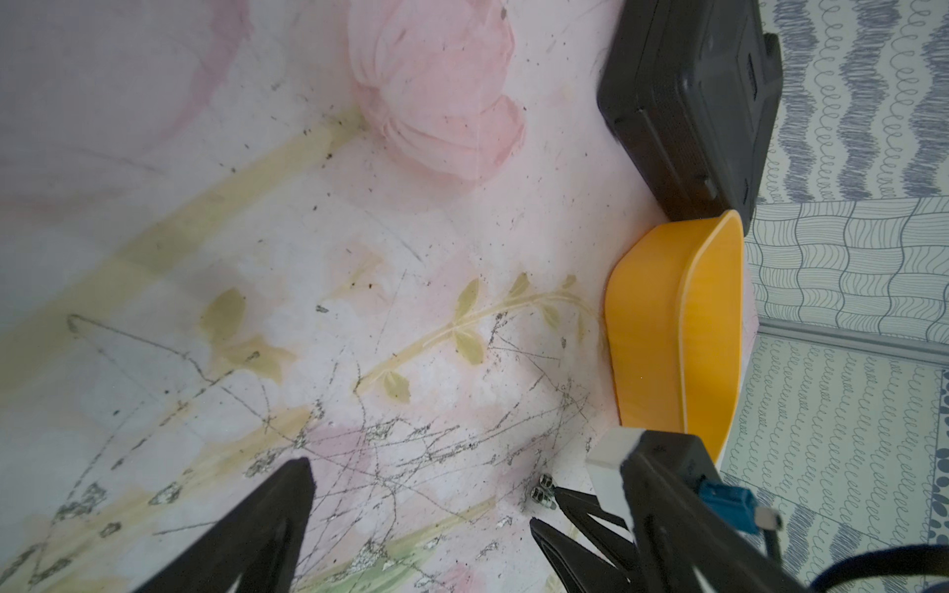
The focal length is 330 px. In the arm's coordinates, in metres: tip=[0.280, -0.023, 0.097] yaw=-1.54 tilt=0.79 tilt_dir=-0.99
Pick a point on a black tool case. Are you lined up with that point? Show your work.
Black tool case: pixel (688, 102)
Going straight down, the gripper lands at: (357, 393)
Error right in the picture ≈ 0.198 m
Error up in the picture ≈ 0.153 m
Picture right, in the arm's axes = (cos(yaw), sin(yaw)) = (cos(-1.54), sin(-1.54)) = (0.031, -1.000)
Picture up, in the arm's axes = (-sin(yaw), cos(yaw)) = (1.000, 0.031)
Move = error right · picture right + error up · picture up = 0.198 · (0.031, -1.000) + 0.153 · (1.000, 0.031) = (0.159, -0.193) m
Target = tip + move = (0.280, -0.023) + (0.159, -0.193) = (0.439, -0.216) m
Length of the move = √(0.159² + (-0.193)²) = 0.250 m
Lined up (within 0.02 m)? 0.250 ≥ 0.02, so no
